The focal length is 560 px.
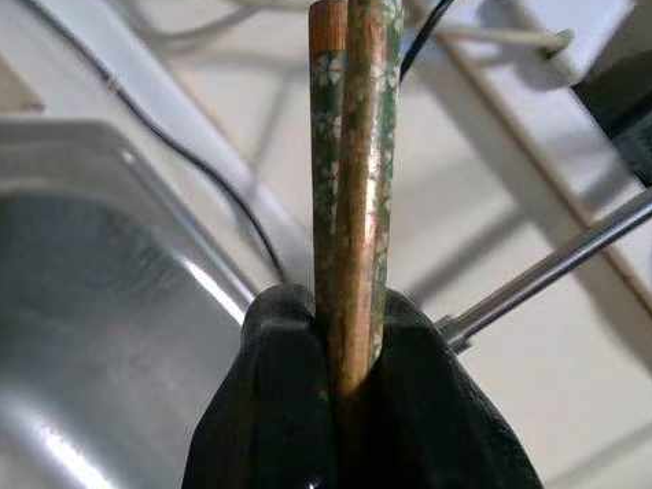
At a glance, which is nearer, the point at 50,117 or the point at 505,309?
the point at 50,117

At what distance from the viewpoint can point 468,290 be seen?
1.465 ft

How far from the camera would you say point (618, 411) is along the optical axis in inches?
17.99

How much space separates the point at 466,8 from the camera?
37.1 cm

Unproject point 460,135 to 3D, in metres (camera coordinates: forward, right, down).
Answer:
(0.419, 0.098, -0.080)

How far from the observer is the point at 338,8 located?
91 millimetres

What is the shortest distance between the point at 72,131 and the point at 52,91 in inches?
1.56

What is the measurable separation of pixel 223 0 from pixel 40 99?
0.156 metres

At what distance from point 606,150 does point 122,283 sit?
332 millimetres

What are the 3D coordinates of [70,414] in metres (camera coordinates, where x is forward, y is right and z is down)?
(0.370, -0.178, 0.118)

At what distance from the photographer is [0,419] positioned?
1.143ft

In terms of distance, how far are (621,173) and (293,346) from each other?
0.389 metres

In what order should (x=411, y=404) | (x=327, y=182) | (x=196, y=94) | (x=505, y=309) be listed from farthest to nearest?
(x=196, y=94), (x=505, y=309), (x=327, y=182), (x=411, y=404)

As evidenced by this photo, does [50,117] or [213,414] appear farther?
[50,117]

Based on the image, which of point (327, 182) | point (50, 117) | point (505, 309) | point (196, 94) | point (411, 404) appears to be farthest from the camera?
point (196, 94)

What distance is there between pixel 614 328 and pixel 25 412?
437mm

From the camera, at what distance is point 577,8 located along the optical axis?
1.161 feet

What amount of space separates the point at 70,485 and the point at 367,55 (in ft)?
1.289

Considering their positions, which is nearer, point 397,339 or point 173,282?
point 397,339

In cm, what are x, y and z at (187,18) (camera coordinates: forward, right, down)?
(41.6, -10.5, -17.0)

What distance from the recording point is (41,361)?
1.154 feet

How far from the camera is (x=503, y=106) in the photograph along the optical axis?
0.389 metres

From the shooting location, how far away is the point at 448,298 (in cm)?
45.0
